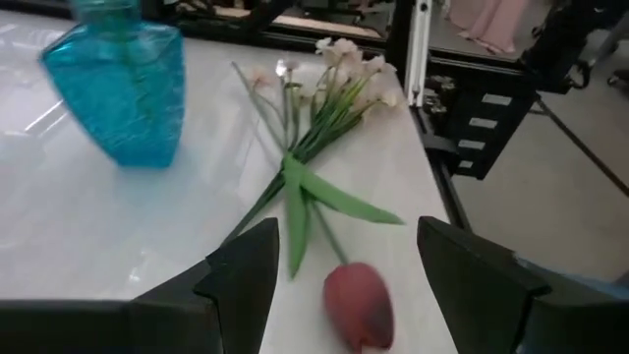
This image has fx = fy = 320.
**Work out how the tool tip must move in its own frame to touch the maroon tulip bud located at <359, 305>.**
right by 0.011 meters / down by 0.057 meters / forward by 0.031 meters

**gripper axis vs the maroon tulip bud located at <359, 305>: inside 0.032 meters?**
no

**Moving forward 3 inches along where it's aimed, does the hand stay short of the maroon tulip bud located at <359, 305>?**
no

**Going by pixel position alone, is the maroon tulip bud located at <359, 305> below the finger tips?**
yes

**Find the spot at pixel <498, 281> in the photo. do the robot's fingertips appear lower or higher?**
higher

